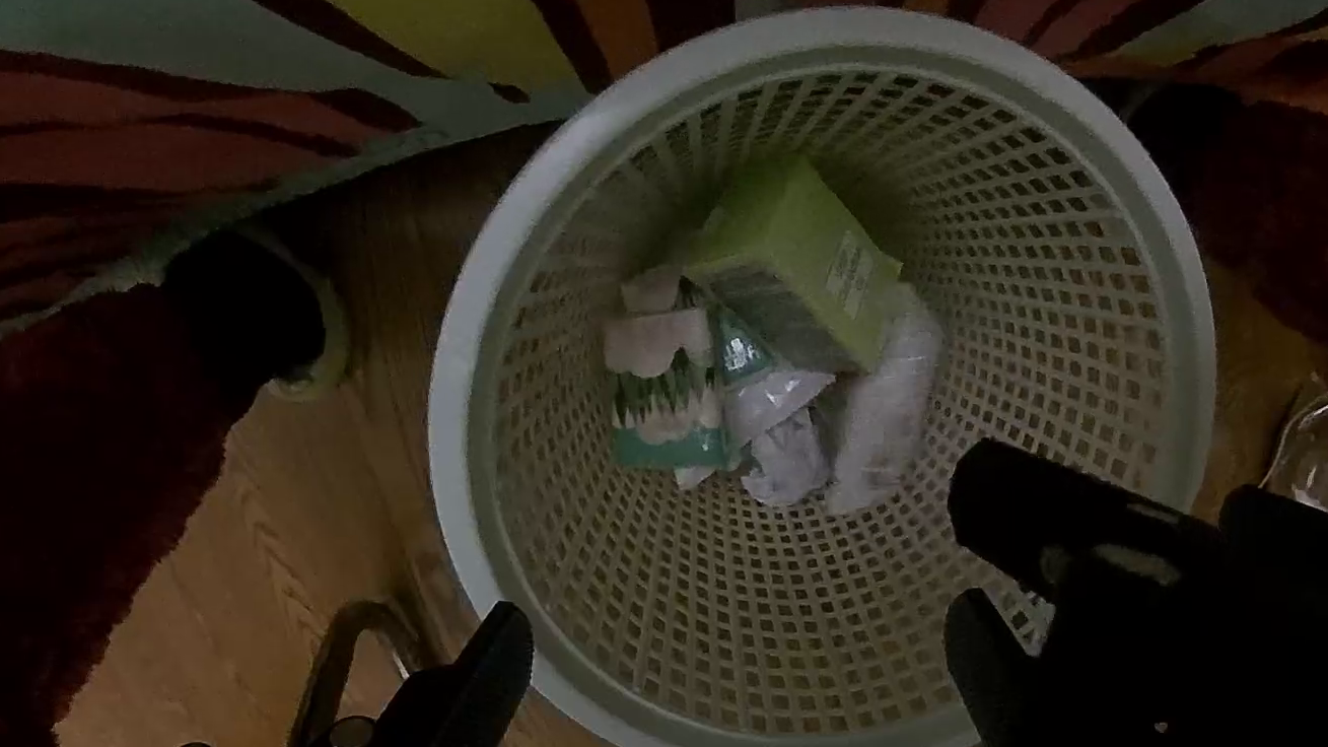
In reality, the green box is 0.093 meters wide.
Comparing how far the green box and the striped multicolour rug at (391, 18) are from the camera, the nearer is the striped multicolour rug.
